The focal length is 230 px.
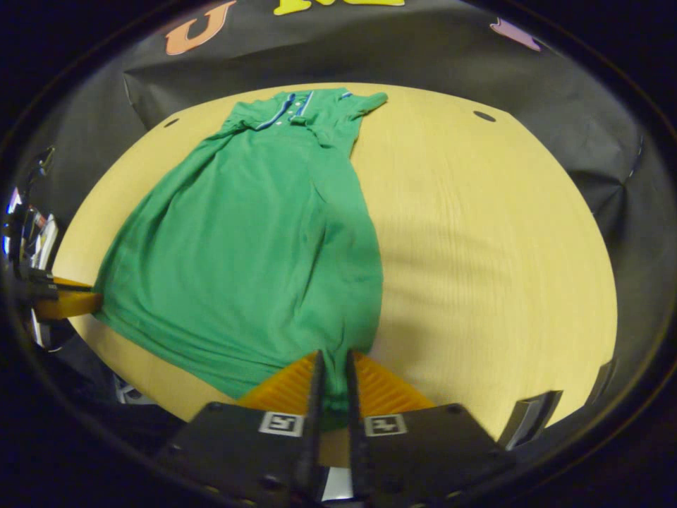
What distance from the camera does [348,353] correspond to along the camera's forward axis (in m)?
0.136

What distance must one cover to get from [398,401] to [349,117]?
38.6cm

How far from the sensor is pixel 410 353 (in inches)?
5.44

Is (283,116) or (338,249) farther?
(283,116)

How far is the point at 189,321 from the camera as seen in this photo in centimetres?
15.2

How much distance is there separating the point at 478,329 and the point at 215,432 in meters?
0.171

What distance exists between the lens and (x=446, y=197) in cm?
20.2

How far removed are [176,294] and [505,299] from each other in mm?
276

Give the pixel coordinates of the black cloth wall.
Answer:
(378, 56)

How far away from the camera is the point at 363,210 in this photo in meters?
0.197

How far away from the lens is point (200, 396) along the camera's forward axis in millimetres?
127

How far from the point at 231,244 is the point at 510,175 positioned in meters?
0.344

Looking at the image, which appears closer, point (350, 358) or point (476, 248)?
point (350, 358)

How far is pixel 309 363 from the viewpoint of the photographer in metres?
0.120

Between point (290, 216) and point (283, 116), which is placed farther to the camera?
point (283, 116)

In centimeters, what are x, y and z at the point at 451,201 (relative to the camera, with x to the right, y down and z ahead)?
(10.8, -5.9, 19.9)

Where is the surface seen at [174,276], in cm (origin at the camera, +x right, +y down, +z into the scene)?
(-15.0, 2.0, 17.2)

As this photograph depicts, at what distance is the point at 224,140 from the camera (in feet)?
0.917
